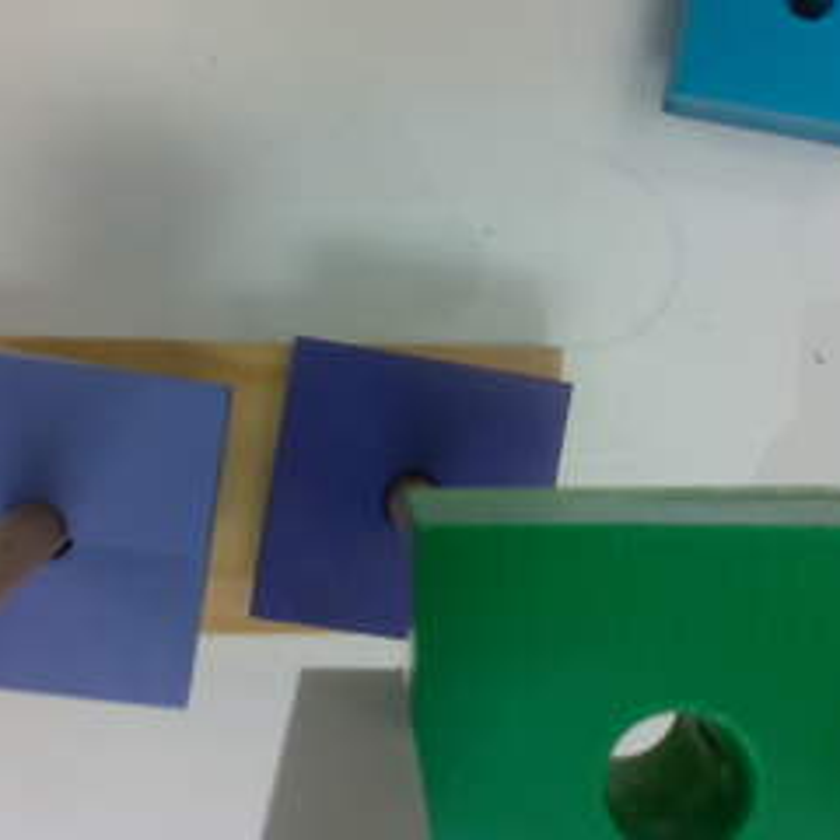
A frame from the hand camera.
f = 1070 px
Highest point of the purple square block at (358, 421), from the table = 3.7 centimetres
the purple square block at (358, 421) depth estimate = 29.3 centimetres
